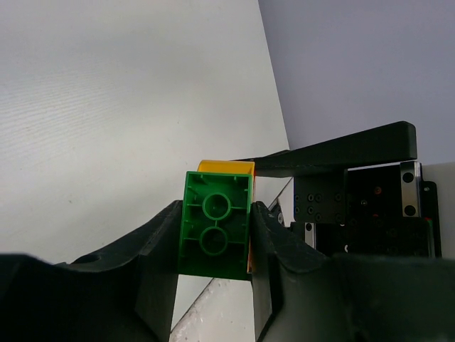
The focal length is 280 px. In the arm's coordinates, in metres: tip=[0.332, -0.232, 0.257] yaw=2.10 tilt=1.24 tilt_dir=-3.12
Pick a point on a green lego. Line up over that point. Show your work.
Green lego: pixel (217, 199)
Where the gripper would land: (35, 203)
Error right in the image ≈ -0.013 m, after correcting for the viewing angle (in raw pixels, the point is right of the landing spot)
Error up in the image ≈ 0.004 m
Image right, in the arm's axes = (cos(yaw), sin(yaw)) = (cos(2.10), sin(2.10)) = (-0.505, 0.863)
Image up, in the arm's axes = (-sin(yaw), cos(yaw)) = (-0.863, -0.505)
Move = error right × image right + error up × image up = -0.013 × (-0.505, 0.863) + 0.004 × (-0.863, -0.505) = (0.003, -0.013) m
Target = tip + move = (0.332, -0.232) + (0.003, -0.013) = (0.335, -0.245) m
Length of the move = √(0.003² + (-0.013)²) = 0.013 m
Lined up to begin with (within 0.02 m)? 0.013 < 0.02, so yes
